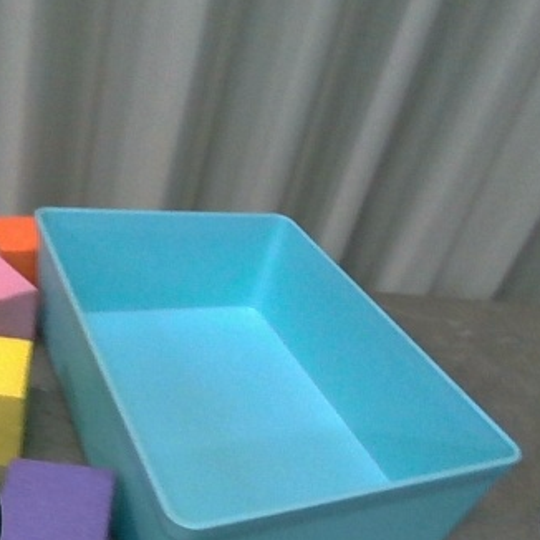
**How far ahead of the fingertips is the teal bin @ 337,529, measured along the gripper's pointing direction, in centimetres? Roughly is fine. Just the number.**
19

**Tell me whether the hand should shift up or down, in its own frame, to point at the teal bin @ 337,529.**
down

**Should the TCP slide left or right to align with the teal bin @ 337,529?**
right

